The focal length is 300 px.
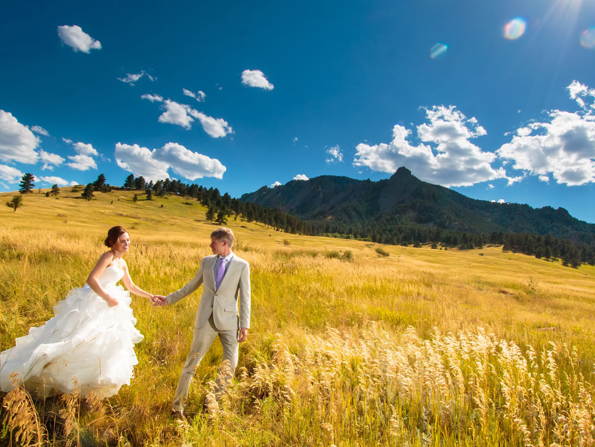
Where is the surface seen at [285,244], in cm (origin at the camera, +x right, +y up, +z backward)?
(-178, -348, -4597)

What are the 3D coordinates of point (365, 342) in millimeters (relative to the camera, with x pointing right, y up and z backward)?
(1226, -2161, -5350)

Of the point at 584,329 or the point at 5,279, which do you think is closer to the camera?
the point at 5,279

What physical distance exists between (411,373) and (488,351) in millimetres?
2808

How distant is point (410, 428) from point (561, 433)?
4.83 ft

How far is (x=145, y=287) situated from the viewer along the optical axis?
908 centimetres

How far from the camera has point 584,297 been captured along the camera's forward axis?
2279 cm

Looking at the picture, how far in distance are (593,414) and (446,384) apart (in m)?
1.63

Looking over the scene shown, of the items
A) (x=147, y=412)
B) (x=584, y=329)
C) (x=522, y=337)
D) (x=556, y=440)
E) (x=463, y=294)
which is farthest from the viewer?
(x=463, y=294)

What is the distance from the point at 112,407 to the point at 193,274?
755cm

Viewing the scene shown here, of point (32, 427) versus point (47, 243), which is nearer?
point (32, 427)

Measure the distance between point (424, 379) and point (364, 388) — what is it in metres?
1.15

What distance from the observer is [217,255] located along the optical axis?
4644 mm

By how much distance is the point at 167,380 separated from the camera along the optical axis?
15.2 ft

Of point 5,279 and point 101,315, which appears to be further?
point 5,279

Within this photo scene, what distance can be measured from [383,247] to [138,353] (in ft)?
232

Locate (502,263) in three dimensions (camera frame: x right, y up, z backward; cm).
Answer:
(4546, -921, -6511)

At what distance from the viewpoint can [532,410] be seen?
366 centimetres

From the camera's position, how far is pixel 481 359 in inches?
204

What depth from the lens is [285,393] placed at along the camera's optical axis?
3784mm

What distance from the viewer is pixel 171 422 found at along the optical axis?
380 centimetres

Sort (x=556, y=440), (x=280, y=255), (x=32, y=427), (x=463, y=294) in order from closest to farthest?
(x=32, y=427) < (x=556, y=440) < (x=463, y=294) < (x=280, y=255)

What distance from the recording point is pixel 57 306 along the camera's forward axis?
164 inches
